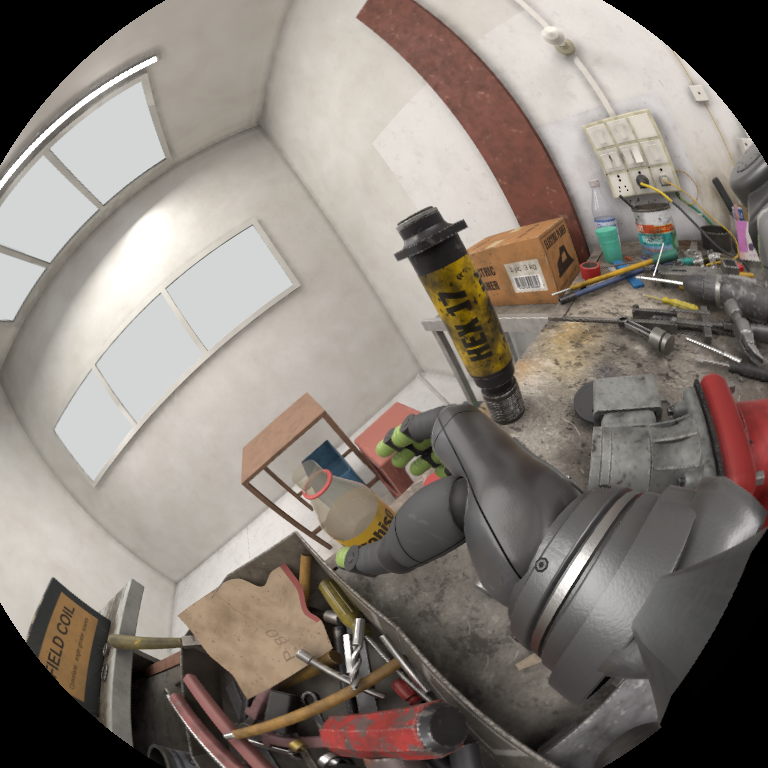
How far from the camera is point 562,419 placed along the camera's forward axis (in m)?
0.271

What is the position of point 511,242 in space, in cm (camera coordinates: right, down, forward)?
(33.3, -36.9, 57.2)

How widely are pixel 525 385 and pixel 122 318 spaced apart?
224.1cm

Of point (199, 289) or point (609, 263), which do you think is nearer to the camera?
point (609, 263)

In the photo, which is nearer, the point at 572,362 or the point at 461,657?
the point at 461,657

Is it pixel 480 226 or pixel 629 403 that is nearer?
pixel 629 403

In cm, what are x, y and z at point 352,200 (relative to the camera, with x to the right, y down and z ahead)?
(-19.8, -115.3, 139.2)

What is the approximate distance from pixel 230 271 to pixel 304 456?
58.67 inches

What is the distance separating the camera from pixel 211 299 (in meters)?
1.484

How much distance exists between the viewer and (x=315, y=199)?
1.661 m

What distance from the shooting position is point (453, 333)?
0.271 meters

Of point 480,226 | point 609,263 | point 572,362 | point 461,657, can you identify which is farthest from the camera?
point 480,226

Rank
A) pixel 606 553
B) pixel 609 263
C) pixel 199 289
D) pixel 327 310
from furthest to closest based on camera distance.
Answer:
pixel 327 310
pixel 199 289
pixel 609 263
pixel 606 553

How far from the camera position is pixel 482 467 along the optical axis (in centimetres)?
8.6

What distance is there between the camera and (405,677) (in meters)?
0.122

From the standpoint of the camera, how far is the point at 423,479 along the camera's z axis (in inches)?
12.74

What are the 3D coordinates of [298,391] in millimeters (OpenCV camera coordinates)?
(-629, 55, 1890)

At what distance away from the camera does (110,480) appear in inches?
47.74

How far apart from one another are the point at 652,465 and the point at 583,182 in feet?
2.864

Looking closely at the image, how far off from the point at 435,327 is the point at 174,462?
2.005 metres

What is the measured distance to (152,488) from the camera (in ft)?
4.638

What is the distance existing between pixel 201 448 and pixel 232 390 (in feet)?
1.684

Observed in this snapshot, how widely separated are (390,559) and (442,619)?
0.156 metres
